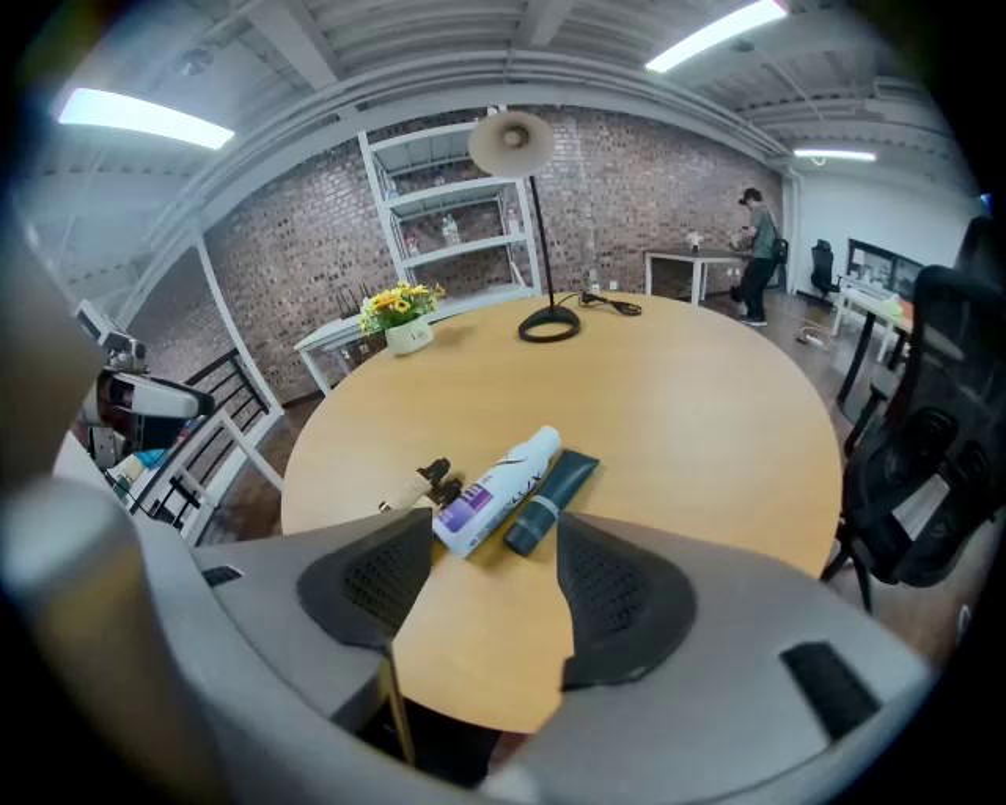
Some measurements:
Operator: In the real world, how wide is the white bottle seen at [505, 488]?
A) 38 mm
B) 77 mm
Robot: A
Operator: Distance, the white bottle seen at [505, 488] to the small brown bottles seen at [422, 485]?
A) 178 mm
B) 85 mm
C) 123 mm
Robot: B
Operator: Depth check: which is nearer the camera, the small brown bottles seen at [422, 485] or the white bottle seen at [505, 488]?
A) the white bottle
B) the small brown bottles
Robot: A
